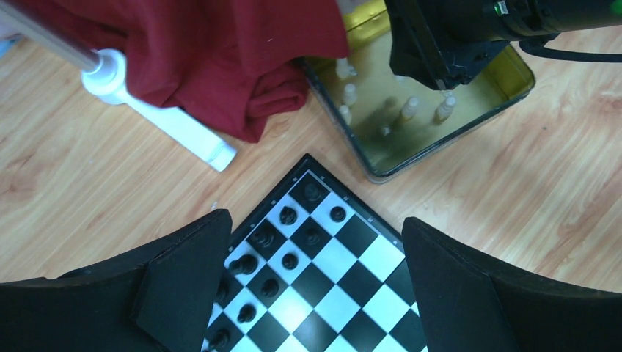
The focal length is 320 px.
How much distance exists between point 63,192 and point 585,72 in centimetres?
59.2

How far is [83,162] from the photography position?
0.369 m

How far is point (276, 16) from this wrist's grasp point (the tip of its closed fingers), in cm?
14.3

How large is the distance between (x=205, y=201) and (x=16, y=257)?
23.0cm

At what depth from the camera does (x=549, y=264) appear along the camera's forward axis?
0.301 m

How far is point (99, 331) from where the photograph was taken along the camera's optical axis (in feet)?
0.199

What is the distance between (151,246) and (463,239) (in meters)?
0.295

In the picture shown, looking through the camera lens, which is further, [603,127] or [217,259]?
[603,127]

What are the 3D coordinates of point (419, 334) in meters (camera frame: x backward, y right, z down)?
(-0.287, 0.094, 0.141)

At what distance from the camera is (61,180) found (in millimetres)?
368

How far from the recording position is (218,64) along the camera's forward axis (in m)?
0.306

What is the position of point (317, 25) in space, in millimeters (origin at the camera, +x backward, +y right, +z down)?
(-218, 0, -107)

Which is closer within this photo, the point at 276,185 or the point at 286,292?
the point at 286,292

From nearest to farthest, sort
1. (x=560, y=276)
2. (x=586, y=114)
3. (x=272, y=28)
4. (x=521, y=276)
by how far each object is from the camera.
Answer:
(x=521, y=276), (x=272, y=28), (x=560, y=276), (x=586, y=114)

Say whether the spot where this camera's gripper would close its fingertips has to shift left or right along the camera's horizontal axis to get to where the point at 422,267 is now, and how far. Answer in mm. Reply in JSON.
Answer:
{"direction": "right", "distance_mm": 40}

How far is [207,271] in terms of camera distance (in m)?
0.116

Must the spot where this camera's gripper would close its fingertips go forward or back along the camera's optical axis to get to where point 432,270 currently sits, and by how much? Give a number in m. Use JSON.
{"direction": "back", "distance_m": 0.043}

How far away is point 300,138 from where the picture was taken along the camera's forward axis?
34.7 cm

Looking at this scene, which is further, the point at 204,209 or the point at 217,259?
the point at 204,209

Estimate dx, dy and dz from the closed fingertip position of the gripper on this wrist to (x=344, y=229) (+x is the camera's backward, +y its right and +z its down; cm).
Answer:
(-16.1, 2.8, 3.1)

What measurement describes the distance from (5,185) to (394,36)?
466 millimetres

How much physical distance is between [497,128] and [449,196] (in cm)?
8.8

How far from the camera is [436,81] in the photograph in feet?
0.714

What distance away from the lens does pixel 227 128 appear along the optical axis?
336mm

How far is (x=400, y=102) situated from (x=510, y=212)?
0.157 metres

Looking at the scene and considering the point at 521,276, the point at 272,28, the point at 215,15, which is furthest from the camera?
the point at 215,15

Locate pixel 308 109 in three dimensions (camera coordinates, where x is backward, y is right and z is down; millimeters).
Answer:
(-352, -9, -77)
